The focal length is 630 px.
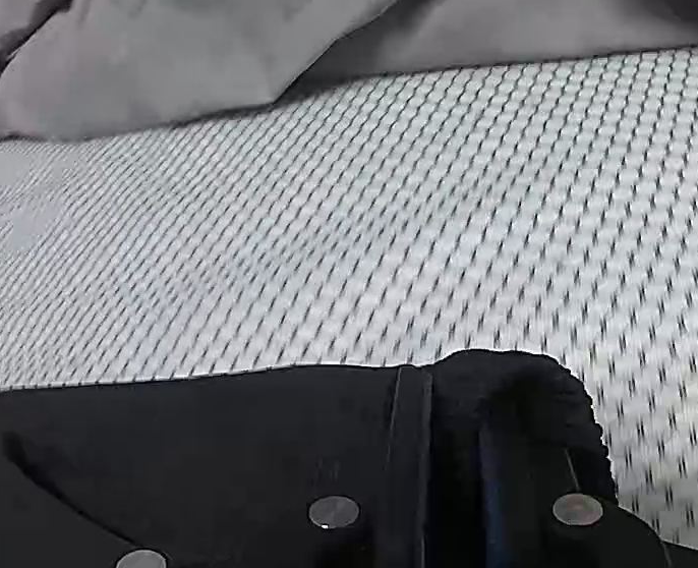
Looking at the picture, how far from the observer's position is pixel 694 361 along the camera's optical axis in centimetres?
18.0

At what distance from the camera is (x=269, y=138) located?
1.082 ft

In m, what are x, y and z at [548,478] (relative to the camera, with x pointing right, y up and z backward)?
(0.030, -0.030, -0.089)

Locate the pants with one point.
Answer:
(11, 513)

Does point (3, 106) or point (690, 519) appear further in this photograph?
point (3, 106)

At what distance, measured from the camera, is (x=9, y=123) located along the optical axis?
17.83 inches

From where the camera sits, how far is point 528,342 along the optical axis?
0.206 metres

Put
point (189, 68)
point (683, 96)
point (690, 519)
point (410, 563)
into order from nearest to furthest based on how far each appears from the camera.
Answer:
point (410, 563), point (690, 519), point (683, 96), point (189, 68)

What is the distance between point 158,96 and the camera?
371 mm

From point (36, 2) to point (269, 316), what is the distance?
1.214ft

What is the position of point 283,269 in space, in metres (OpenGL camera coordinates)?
(-0.028, 0.006, -0.266)

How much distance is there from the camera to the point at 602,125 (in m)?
0.254

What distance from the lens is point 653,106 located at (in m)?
0.251

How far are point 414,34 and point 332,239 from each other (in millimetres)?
127

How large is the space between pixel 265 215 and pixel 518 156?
120mm

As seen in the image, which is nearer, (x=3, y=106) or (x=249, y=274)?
(x=249, y=274)

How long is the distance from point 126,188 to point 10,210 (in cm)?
11.9

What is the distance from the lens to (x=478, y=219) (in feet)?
0.807
